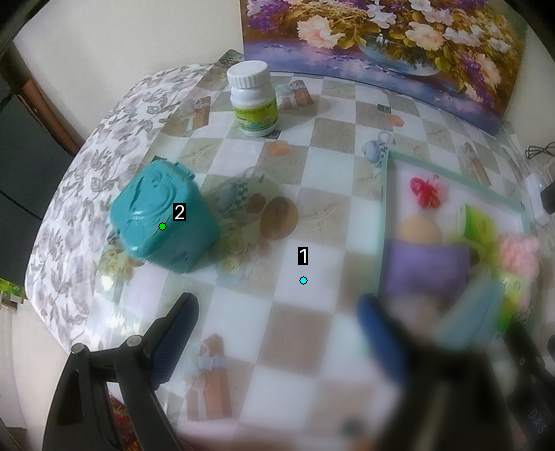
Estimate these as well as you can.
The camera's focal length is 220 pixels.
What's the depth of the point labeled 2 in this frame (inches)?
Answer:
roughly 6.0 inches
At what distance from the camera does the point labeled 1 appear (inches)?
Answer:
roughly 8.4 inches
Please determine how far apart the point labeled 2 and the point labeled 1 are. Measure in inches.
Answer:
roughly 5.6 inches
